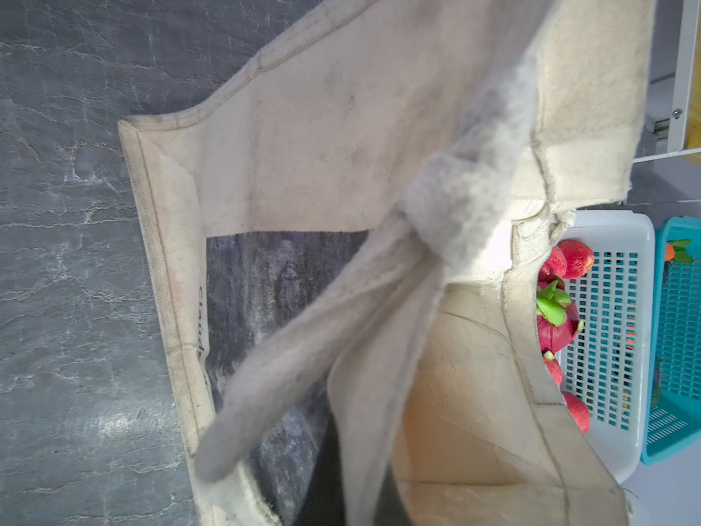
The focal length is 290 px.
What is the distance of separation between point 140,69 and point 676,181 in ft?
3.092

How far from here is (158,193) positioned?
25.2 centimetres

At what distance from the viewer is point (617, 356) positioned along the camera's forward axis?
45.3 cm

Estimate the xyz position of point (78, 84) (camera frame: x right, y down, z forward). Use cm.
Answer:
(-21.4, -13.1, 22.6)

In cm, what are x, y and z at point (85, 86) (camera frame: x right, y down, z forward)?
(-20.9, -13.0, 22.8)

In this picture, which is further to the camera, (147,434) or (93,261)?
(147,434)

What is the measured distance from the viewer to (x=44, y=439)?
0.234 meters

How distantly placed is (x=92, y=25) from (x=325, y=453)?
33.3cm

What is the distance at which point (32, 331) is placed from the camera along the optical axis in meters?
0.225

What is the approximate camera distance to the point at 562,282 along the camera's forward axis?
38.3cm

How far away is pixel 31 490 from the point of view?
23.3 cm

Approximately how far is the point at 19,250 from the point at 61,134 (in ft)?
0.291

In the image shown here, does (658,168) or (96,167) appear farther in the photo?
(658,168)

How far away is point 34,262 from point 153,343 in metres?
0.103

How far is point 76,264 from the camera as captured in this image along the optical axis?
23.4cm

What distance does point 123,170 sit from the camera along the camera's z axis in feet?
0.794

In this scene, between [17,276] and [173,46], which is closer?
[17,276]
